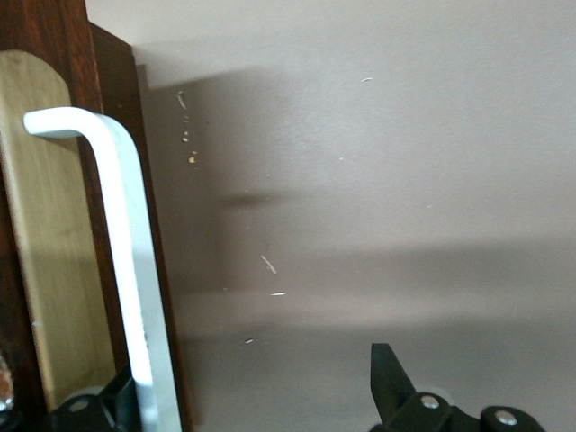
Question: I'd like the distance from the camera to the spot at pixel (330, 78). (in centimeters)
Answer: About 24 cm.

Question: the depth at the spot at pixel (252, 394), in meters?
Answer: About 0.28 m.

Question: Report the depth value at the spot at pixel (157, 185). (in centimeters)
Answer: About 28 cm.

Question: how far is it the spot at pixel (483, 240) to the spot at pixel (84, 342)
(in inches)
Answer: About 9 in.

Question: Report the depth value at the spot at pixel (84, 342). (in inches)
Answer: About 5 in.

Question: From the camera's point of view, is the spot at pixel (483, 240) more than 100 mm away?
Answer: Yes.

